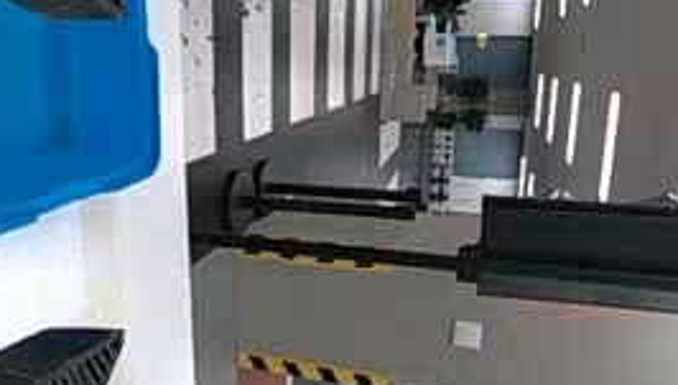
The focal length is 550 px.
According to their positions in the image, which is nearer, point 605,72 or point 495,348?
point 495,348

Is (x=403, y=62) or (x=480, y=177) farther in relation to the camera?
(x=480, y=177)

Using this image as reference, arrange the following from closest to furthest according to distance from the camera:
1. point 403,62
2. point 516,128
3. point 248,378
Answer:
point 248,378, point 403,62, point 516,128

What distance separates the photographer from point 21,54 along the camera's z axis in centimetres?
43.8

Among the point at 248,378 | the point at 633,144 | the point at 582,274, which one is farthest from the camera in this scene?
the point at 633,144

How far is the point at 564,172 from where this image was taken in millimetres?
7891

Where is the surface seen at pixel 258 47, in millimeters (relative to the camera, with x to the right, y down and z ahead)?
(-427, -772, 2887)

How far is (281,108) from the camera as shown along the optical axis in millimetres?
3326

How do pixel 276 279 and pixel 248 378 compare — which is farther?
pixel 248 378

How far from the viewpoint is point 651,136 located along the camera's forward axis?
4831mm

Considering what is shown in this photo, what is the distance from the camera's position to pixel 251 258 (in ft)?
9.079

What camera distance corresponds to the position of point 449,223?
300.9 centimetres

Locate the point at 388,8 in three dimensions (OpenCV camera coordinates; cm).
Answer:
(62.1, -231.8, 688.2)

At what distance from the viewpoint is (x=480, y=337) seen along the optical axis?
8.421 ft

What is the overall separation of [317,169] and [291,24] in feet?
4.019

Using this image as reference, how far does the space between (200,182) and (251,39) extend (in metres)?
0.849

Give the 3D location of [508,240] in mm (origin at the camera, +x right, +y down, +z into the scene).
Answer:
(532, 151, 1755)

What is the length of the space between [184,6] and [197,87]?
1.096 feet

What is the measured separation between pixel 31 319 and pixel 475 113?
1128.3cm

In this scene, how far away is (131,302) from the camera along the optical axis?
62.5 cm

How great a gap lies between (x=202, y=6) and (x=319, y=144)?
6.710 feet

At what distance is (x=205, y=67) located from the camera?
2325mm

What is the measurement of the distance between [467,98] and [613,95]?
5.228 metres
